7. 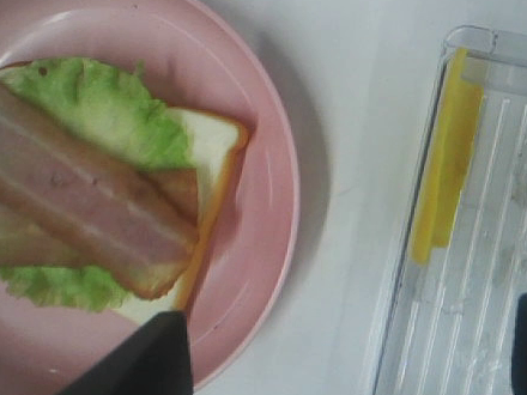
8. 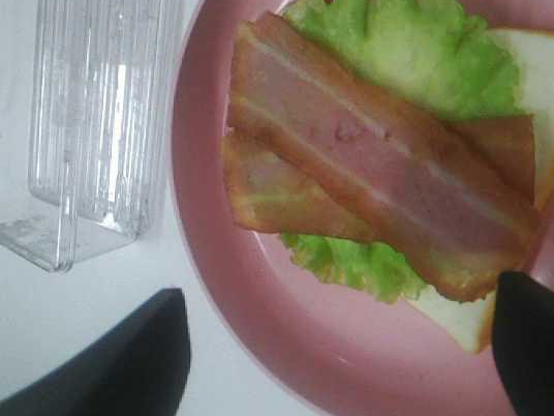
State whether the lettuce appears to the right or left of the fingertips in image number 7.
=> Left.
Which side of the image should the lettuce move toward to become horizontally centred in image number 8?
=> Left.
